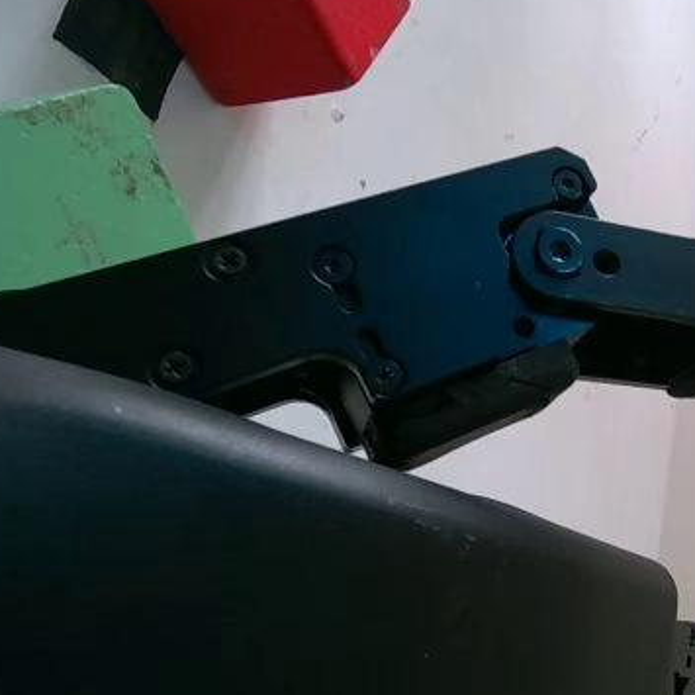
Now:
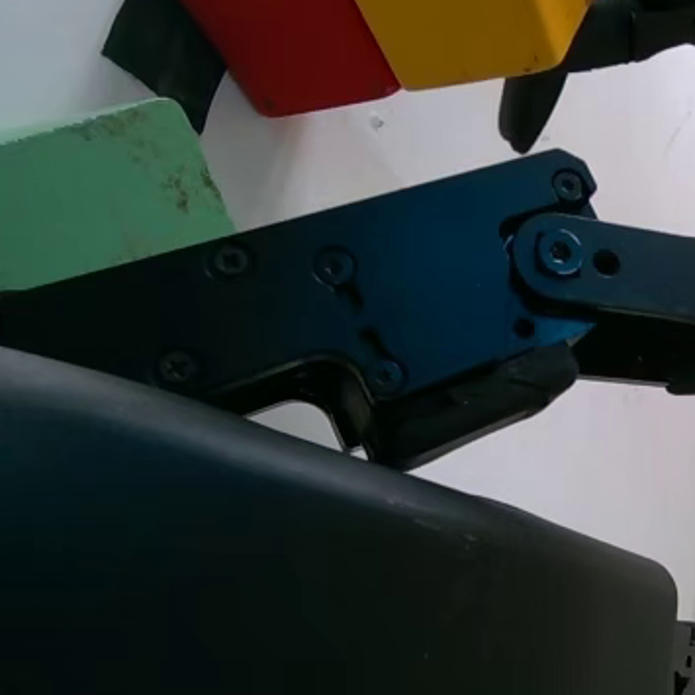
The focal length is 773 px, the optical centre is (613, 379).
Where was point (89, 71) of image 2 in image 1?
[38, 55]
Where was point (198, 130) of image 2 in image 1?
[152, 117]
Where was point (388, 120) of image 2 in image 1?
[348, 112]
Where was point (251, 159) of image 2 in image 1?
[207, 148]
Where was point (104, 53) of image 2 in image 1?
[56, 37]
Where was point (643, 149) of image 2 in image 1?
[609, 149]
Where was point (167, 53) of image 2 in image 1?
[121, 39]
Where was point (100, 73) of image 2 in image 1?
[51, 57]
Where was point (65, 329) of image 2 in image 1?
on the gripper
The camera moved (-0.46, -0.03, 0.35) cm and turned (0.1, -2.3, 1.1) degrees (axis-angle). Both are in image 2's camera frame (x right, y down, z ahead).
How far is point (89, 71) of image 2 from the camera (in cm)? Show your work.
Match in image 1: (38, 55)
Lens distortion: too large to triangulate
Depth by eye ≈ 17.1 cm
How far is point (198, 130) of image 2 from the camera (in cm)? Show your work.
Match in image 1: (152, 117)
Lens distortion: small
Without the rotation = (152, 117) rotated by (-0.1, 2.3, -1.1) degrees = (189, 133)
Shift in x = 189 − 198 = -9 px, too small to triangulate
Depth by eye ≈ 19.8 cm
